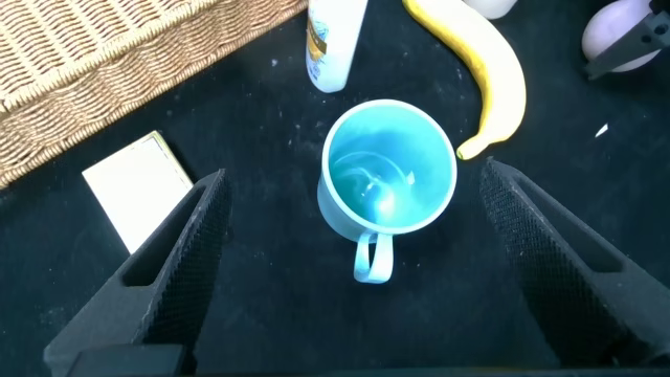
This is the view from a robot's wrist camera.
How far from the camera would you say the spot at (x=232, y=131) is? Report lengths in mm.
286 mm
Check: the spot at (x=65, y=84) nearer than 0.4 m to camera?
Yep
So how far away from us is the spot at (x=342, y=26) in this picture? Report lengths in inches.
8.9 in
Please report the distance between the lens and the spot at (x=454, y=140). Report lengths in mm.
302 mm
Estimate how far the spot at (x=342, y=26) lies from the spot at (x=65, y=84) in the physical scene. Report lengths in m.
0.187 m
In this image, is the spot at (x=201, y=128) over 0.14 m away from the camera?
Yep
